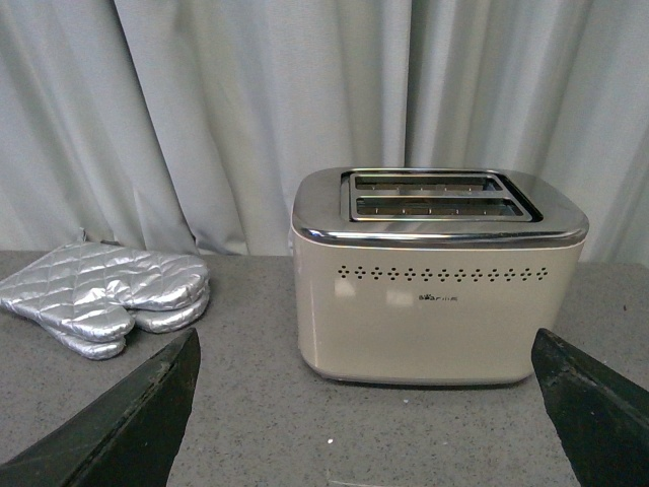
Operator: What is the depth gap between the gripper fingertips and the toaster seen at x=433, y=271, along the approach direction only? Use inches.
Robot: 7.8
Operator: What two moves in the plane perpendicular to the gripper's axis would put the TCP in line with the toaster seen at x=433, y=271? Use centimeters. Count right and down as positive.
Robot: 7.9, 11.1
